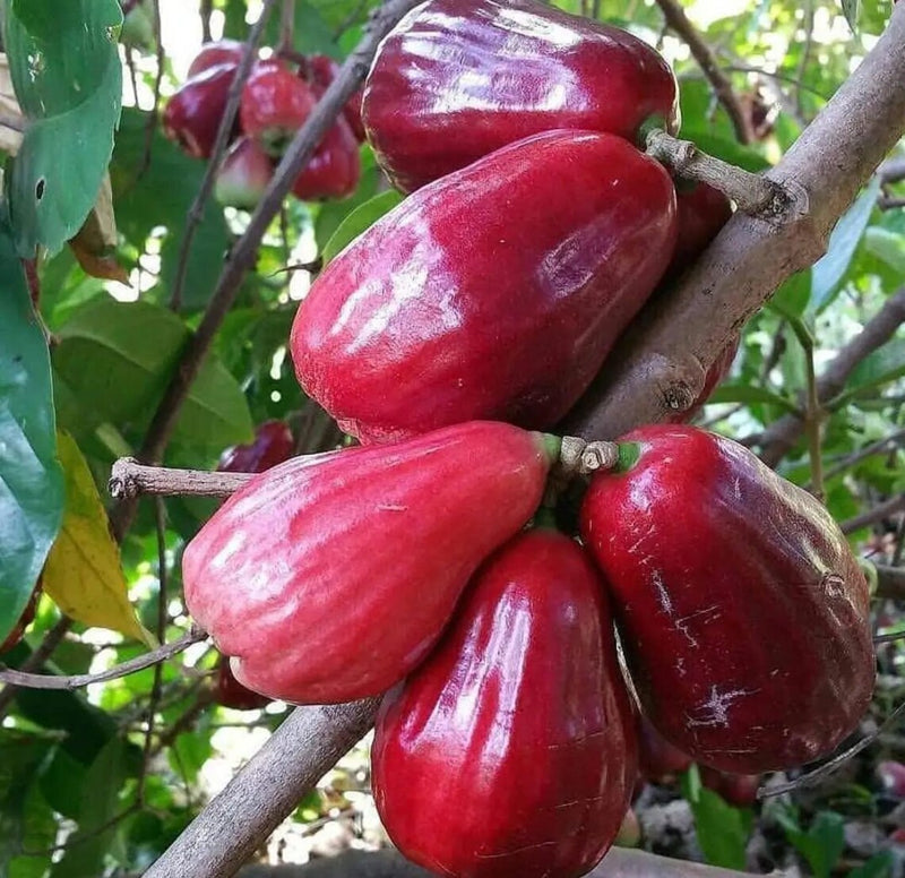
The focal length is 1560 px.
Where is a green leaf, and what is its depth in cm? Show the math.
Pixel: (141, 373)
Opposite edges: (62, 328), (250, 430)
Span in the image = √((250 − 62)² + (430 − 328)²) = 214 px
Physical span ≈ 6.9 cm
Depth = focal length × physical span / span in the image = 1560 × 6.9 / 214 = 50.3 cm
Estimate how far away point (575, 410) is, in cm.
31.9
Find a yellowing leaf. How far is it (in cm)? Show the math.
Pixel: (88, 556)
Opposite edges: (59, 433), (104, 626)
Span in the image = √((104 − 59)² + (626 − 433)²) = 198 px
Physical span ≈ 5.0 cm
Depth = focal length × physical span / span in the image = 1560 × 5.0 / 198 = 39.4 cm
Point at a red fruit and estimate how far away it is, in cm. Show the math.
Pixel: (488, 291)
Opposite edges: (308, 393), (668, 179)
Span in the image = √((668 − 308)² + (393 − 179)²) = 419 px
Physical span ≈ 8.1 cm
Depth = focal length × physical span / span in the image = 1560 × 8.1 / 419 = 30.2 cm
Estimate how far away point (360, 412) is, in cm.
30.3
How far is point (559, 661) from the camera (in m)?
0.28
